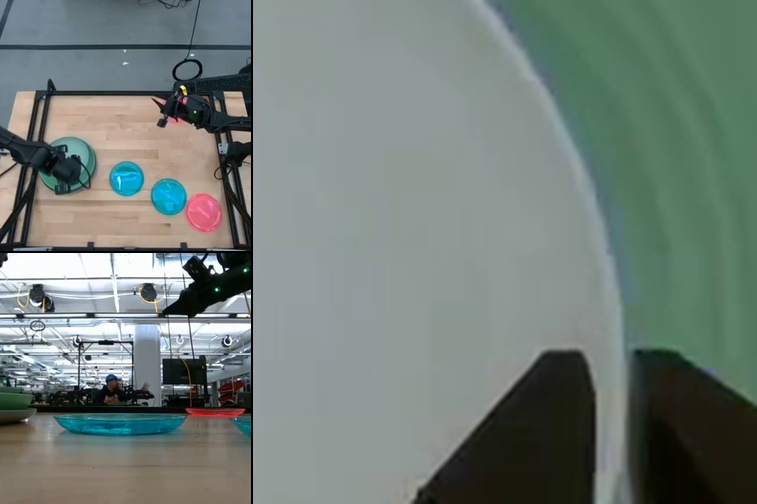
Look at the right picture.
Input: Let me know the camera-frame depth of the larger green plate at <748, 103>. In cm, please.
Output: 19.5 cm
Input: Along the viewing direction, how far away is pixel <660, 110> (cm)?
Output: 20.3 cm
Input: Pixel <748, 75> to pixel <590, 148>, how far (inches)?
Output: 1.3 in
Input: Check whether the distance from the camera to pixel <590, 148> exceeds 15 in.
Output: no
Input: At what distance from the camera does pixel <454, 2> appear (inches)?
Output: 7.4 in
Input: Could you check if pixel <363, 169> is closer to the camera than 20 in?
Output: yes
